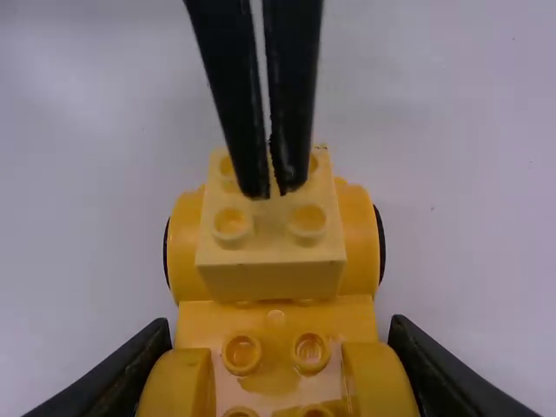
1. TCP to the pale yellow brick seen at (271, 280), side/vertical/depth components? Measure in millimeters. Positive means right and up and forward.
-2, 25, -7
